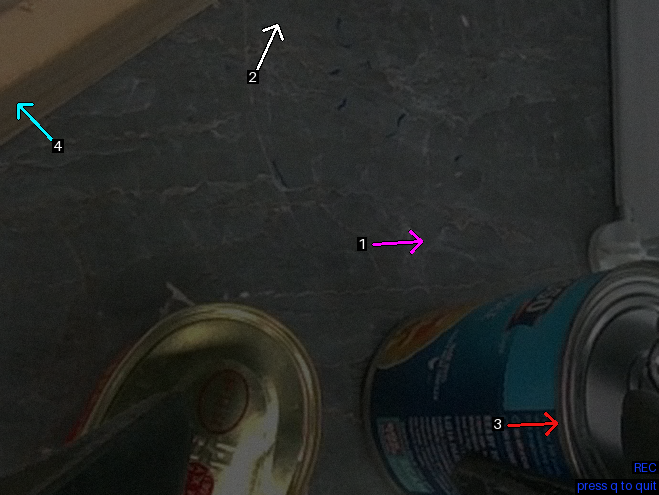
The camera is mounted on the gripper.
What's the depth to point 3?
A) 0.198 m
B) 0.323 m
A
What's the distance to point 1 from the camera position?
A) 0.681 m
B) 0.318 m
B
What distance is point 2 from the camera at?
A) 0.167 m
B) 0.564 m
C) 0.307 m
C
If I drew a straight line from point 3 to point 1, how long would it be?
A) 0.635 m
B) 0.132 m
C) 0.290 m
B
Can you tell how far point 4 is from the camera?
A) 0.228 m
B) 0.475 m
A
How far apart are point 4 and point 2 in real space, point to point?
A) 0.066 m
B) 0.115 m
B
